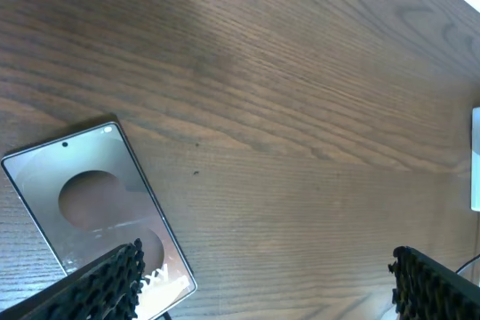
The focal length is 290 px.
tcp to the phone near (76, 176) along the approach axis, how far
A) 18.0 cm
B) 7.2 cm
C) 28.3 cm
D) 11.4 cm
D
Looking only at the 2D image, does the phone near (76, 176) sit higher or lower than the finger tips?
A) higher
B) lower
A
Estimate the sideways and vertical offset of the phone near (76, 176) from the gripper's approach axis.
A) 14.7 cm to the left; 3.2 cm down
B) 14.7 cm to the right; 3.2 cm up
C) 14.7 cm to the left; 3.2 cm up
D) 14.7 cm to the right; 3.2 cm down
A
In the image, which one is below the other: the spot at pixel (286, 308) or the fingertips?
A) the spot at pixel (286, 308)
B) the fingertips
A
